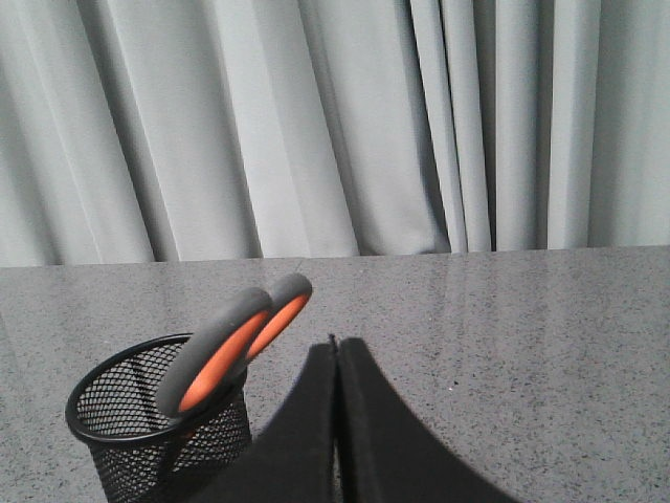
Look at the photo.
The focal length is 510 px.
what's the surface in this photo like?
it's a flat, speckled grey surface.
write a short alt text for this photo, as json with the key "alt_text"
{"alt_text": "a black mesh cup holding something with grey and orange handles, on a speckled grey surface in front of pale curtains"}
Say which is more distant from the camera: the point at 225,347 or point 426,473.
That would be the point at 225,347.
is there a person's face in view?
no, there's no face in view.
